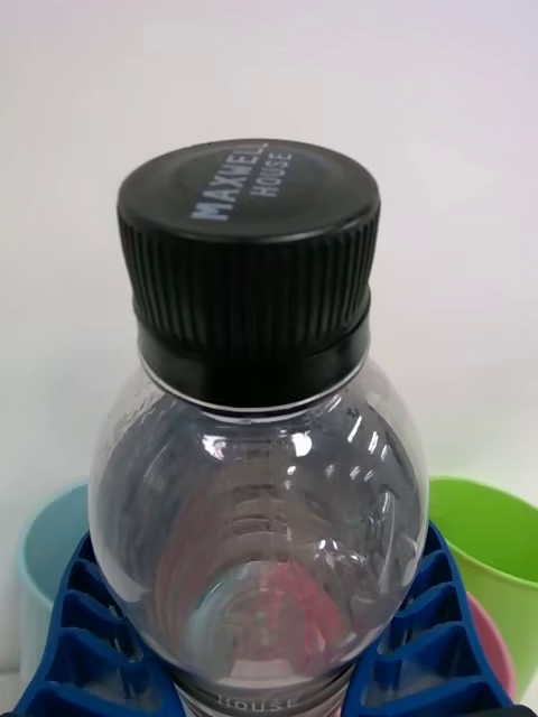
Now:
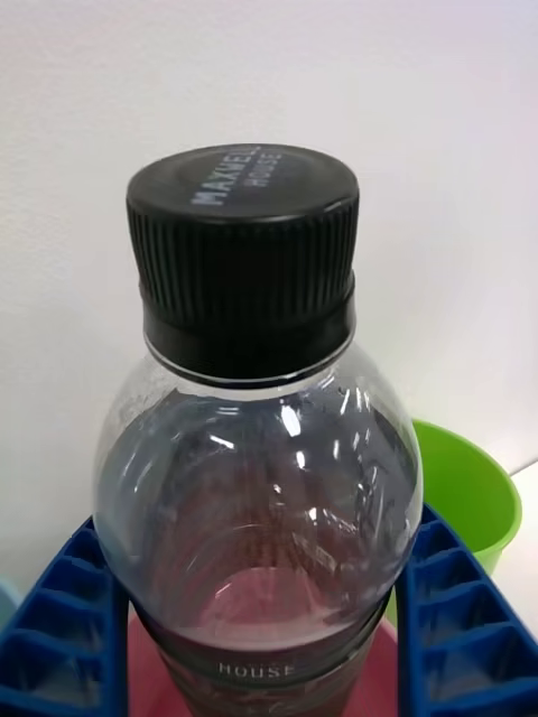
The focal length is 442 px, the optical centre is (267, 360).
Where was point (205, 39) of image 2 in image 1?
[419, 215]
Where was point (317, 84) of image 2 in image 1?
[480, 244]
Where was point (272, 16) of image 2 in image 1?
[460, 206]
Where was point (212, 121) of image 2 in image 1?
[412, 258]
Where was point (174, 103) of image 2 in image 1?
[393, 246]
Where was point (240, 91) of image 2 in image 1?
[432, 243]
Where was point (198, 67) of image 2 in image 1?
[412, 229]
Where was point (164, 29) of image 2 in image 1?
[399, 209]
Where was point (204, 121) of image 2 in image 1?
[407, 257]
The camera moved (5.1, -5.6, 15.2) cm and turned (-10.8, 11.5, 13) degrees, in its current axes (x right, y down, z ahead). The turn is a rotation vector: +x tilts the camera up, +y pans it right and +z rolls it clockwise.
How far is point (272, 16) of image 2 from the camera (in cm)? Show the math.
Same point in image 1: (460, 206)
Lens distortion: small
Without the rotation = (460, 206) rotated by (10.8, -11.5, -13) degrees = (326, 85)
Shift in y = 85 - 16 = 69 px
Pixels from centre = 85 - 360 = -275 px
Depth = (focal length × move down - pixels from centre × move ahead) / shift = (442 × (-5.6) - (-275) × 15.2) / 69 = (-2475.2 - (-4180)) / 69 = 1704.8 / 69 = 24.7 cm
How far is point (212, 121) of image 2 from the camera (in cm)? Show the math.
Same point in image 1: (412, 258)
Lens distortion: small
Without the rotation = (412, 258) rotated by (10.8, -11.5, -13) degrees = (289, 150)
Shift in x = 289 - 212 = 77 px
Pixels from centre = 289 - 267 = 22 px
Depth = (focal length × move right - pixels from centre × move ahead) / shift = (442 × 5.1 - 22 × 15.2) / 77 = (2254.2 - 334.4) / 77 = 1919.8 / 77 = 24.9 cm
